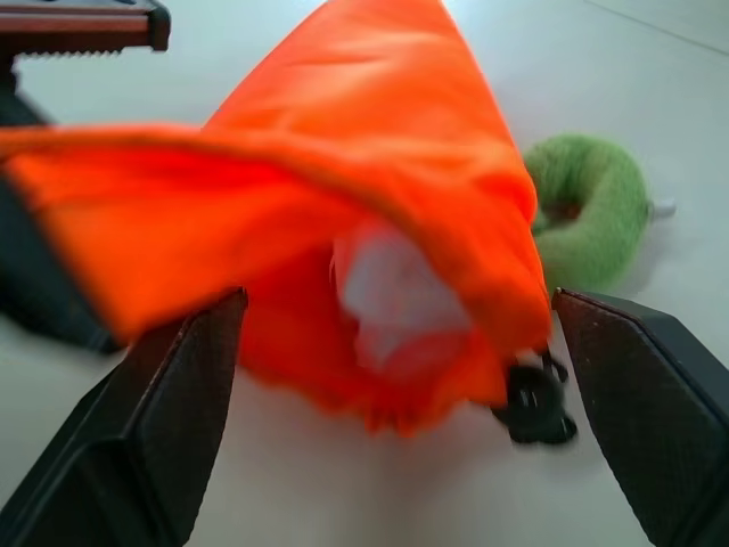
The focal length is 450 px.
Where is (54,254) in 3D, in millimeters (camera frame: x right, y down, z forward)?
(-47, -3, 68)

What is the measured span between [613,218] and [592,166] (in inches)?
0.95

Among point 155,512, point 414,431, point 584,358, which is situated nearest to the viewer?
point 155,512

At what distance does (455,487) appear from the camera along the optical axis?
11.5 centimetres

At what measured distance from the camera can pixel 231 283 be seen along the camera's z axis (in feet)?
0.263

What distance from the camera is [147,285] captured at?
0.247 feet

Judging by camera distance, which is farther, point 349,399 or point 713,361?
point 349,399

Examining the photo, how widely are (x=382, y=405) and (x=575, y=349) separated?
5.4 centimetres

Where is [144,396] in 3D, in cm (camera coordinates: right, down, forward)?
(-3.0, 1.7, 6.1)

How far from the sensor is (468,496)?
0.113 m

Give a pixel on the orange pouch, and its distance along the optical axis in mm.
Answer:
[376, 172], 73 mm

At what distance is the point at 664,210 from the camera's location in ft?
0.532

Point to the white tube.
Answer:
(393,285)

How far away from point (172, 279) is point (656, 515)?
3.36 inches

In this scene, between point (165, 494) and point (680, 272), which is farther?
point (680, 272)

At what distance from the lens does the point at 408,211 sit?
7.4 centimetres

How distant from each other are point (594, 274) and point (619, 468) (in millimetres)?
84

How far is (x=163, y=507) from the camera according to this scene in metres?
0.061

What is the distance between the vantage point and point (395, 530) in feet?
0.365
